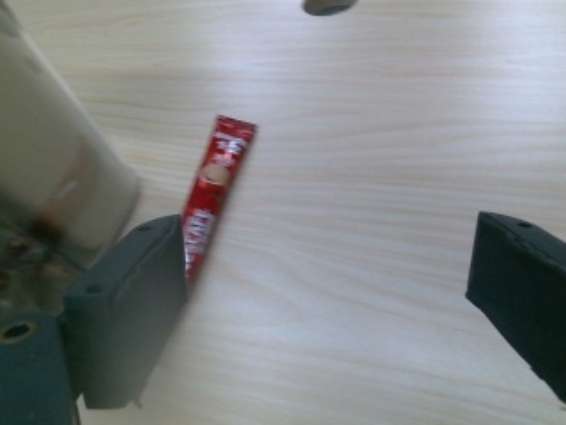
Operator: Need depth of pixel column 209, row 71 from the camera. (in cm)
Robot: approximately 31.3 centimeters
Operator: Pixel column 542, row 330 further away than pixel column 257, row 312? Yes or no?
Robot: no
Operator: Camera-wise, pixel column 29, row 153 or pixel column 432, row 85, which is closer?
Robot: pixel column 29, row 153
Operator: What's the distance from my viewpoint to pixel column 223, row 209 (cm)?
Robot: approximately 22.6 centimeters
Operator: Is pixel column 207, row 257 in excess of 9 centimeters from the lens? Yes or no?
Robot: yes
